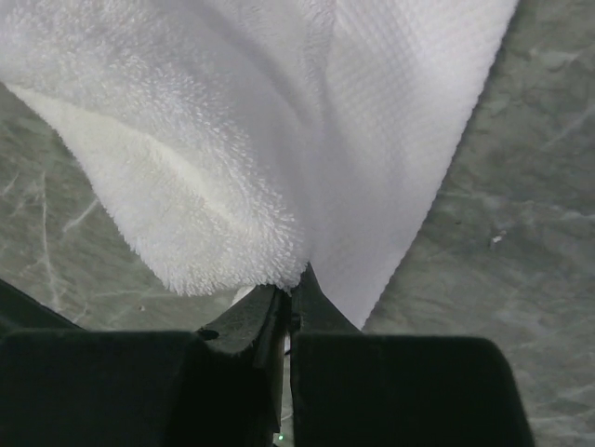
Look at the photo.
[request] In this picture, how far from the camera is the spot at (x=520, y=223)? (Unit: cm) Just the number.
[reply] 18.1
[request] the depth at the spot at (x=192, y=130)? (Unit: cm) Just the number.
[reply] 12.1
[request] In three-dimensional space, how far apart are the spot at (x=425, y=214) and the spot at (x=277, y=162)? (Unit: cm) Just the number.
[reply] 9.4
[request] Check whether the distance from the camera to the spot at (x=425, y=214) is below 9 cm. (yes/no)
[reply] No.
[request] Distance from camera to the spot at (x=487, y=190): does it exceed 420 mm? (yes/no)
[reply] No.
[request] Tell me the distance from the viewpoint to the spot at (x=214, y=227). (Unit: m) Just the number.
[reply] 0.128
